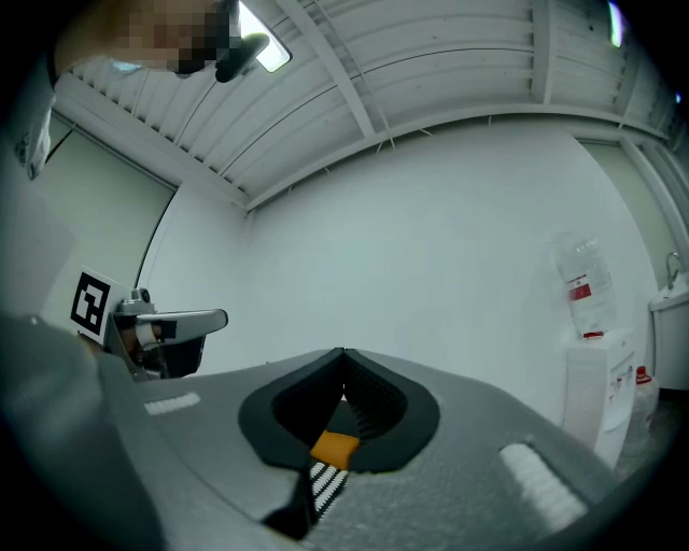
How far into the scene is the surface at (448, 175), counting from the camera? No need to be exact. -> 92 cm.
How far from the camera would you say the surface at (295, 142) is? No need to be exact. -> 133 cm.
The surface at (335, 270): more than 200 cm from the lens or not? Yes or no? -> No.
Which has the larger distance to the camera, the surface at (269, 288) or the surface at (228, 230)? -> The surface at (228, 230).
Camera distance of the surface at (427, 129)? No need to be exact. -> 108 cm.
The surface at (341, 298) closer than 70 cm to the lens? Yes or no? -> No.
